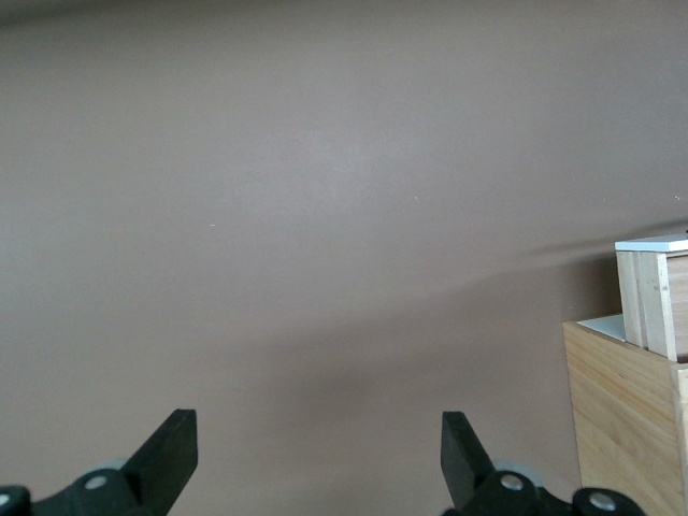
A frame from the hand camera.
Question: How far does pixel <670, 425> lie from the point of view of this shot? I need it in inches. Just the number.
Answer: 15.6

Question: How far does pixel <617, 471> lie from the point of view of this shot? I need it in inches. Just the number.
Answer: 19.3

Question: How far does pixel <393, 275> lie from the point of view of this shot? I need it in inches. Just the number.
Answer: 22.8

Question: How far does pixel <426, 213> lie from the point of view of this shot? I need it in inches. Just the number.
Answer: 22.5

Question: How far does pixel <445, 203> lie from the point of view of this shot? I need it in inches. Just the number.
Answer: 22.4

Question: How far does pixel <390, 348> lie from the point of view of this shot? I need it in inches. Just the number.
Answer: 23.1

